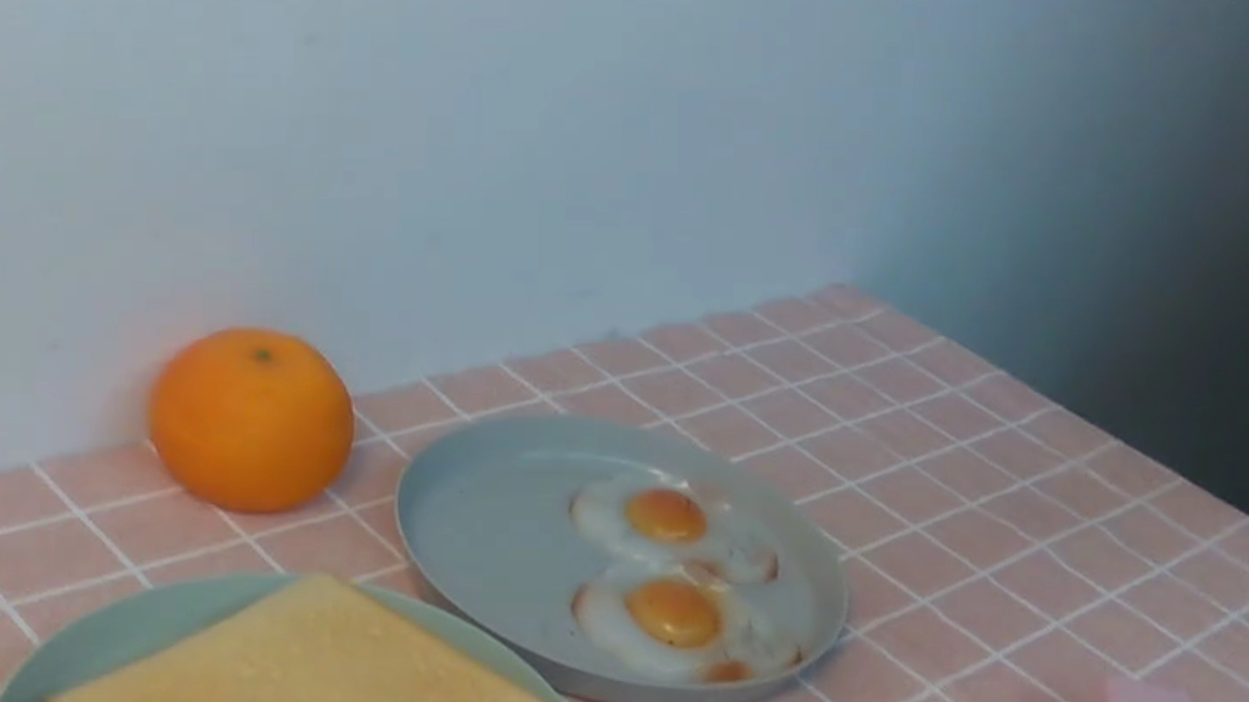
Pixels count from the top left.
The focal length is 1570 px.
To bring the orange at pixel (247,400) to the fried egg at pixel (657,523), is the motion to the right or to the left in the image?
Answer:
Right.
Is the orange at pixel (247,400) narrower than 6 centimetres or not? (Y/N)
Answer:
N.
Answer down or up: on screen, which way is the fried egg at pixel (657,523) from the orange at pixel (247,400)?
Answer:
Down.
